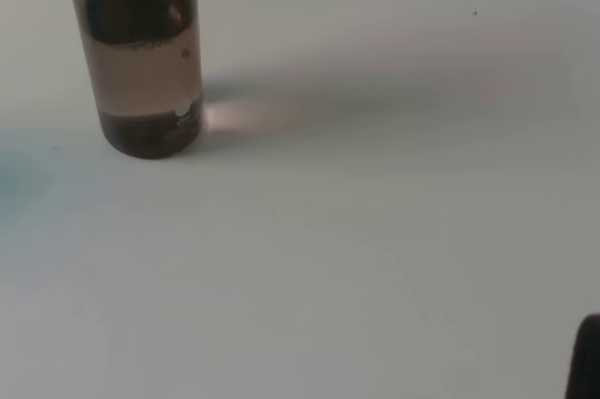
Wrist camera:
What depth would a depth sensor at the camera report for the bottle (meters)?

It's roughly 0.402 metres from the lens.

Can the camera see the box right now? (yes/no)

no

